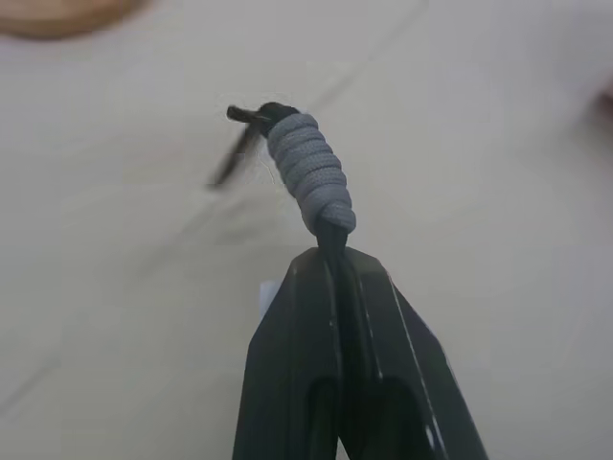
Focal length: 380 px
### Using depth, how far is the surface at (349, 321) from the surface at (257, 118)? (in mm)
70

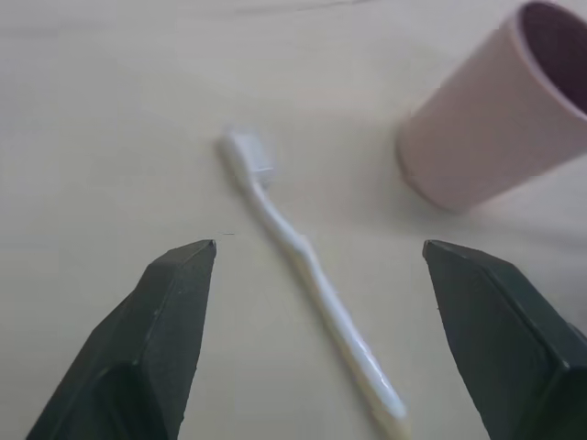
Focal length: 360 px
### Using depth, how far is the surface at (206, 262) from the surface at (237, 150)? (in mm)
102

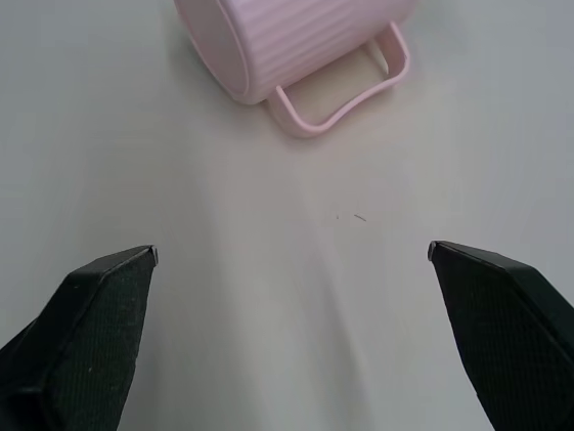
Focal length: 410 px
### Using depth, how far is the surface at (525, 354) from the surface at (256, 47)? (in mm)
147

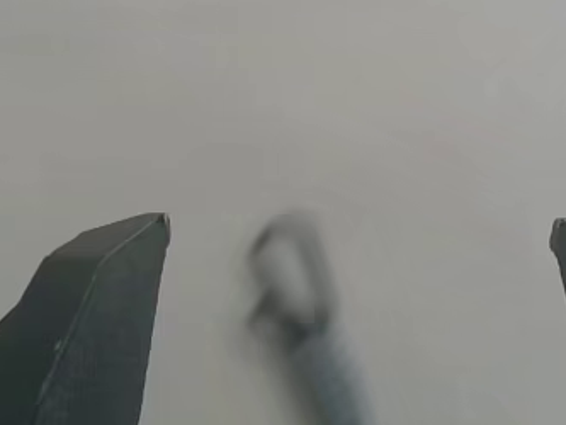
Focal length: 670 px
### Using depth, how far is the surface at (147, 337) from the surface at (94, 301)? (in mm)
22

